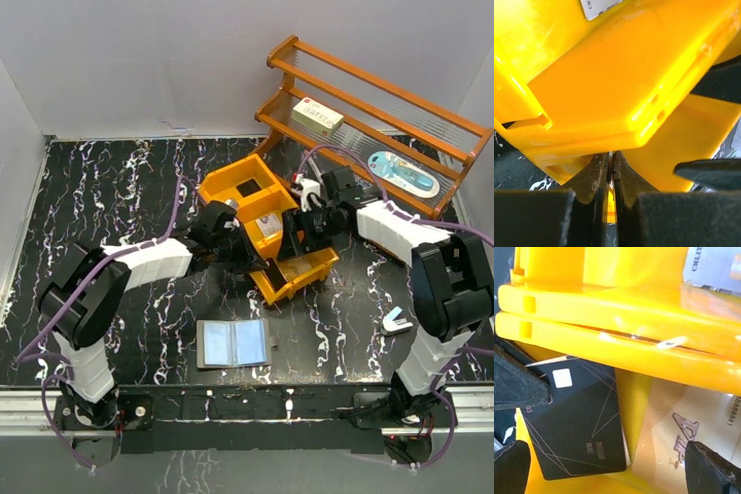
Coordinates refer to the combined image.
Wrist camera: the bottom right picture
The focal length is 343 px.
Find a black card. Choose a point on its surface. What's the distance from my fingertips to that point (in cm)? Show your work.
Where the fingertips would meet: at (605, 448), depth ≈ 14.9 cm
Black card: at (577, 420), depth ≈ 19.2 cm
Ahead = object depth - fingertip depth = 19.2 - 14.9 = 4.3 cm
Right of the fingertips ≈ -1.8 cm
Down from the fingertips ≈ -1.1 cm
Total distance = √(ahead² + right² + down²) = √(4.3² + (-1.8)² + (-1.1)²) = 4.8 cm
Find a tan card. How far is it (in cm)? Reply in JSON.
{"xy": [706, 428], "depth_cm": 18.6}
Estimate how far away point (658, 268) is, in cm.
17.9
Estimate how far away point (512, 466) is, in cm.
12.6
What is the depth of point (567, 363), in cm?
17.3
